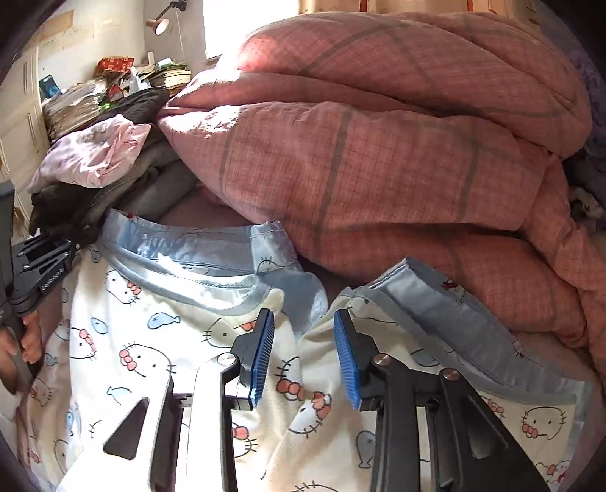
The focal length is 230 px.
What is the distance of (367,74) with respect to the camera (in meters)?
0.165

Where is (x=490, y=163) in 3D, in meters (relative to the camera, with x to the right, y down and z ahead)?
(0.138, -0.068, 0.119)

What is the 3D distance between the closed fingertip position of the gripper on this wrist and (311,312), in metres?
0.029

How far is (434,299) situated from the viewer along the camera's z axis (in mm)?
125

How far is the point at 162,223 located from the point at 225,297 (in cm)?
15.4

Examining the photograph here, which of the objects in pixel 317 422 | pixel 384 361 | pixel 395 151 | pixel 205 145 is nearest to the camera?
pixel 384 361

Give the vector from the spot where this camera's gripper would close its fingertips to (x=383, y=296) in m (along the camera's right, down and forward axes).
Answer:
(0.052, -0.009, 0.017)

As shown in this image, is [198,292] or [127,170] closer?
[198,292]

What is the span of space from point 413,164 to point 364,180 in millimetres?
37

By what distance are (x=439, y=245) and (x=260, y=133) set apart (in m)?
0.163

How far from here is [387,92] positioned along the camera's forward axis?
16.8 cm

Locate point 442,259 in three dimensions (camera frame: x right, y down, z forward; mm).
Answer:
(97, 3, 140)

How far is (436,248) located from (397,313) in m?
0.053

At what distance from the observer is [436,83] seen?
0.136 m

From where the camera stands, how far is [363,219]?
160 mm

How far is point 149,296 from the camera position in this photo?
0.173 metres

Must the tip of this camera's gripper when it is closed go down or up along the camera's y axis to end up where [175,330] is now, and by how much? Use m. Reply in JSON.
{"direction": "down", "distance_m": 0.020}

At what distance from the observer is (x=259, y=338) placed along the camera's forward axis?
0.092m

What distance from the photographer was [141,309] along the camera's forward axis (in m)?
0.162

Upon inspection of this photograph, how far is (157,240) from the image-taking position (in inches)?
8.84

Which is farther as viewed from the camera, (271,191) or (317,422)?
(271,191)

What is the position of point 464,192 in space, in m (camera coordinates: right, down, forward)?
(0.117, -0.045, 0.135)

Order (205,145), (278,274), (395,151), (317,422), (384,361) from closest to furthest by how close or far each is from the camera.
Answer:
(384,361), (317,422), (395,151), (278,274), (205,145)

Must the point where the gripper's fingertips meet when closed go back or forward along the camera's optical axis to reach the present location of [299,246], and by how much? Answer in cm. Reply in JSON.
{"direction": "forward", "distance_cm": 4.5}

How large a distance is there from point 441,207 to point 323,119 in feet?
0.350

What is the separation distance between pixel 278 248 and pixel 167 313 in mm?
106

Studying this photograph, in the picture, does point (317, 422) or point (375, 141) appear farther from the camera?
point (375, 141)
